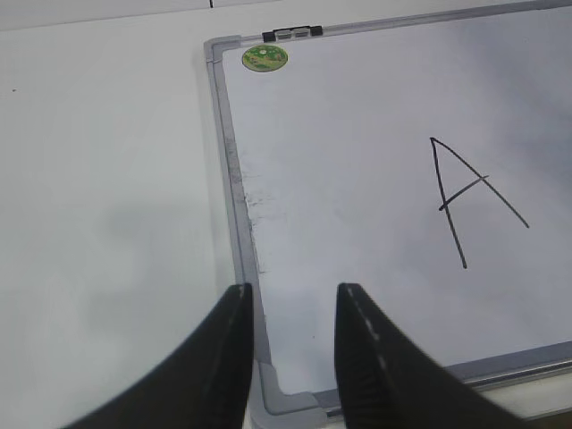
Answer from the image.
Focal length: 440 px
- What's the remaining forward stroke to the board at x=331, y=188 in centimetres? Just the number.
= 27.4
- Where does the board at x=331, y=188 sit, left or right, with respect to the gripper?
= right
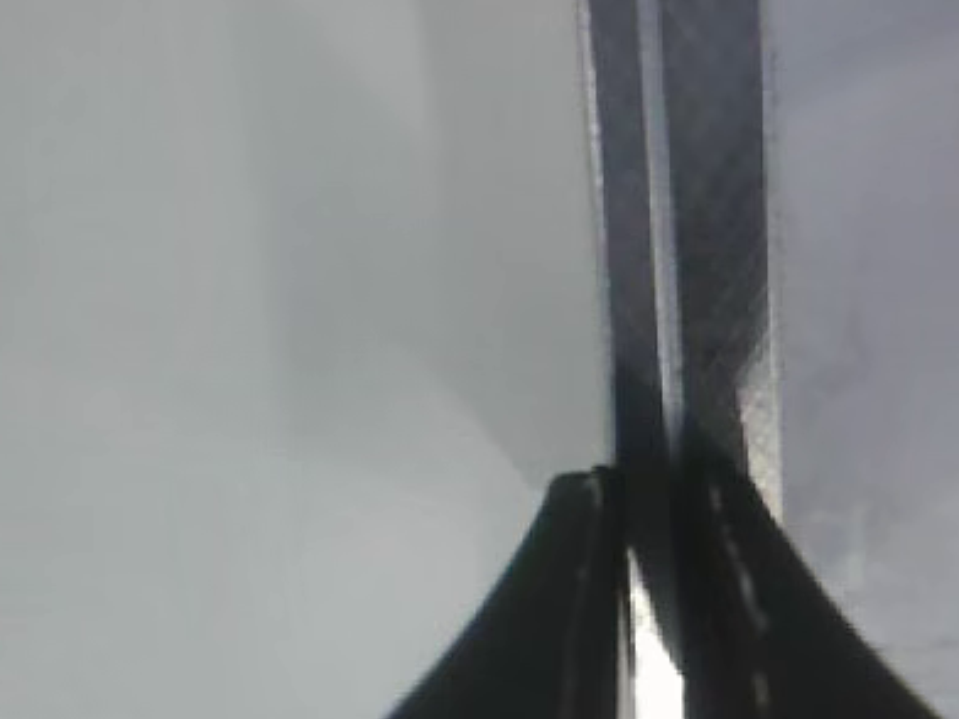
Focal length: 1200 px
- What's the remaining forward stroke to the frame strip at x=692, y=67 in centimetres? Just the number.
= 1.2
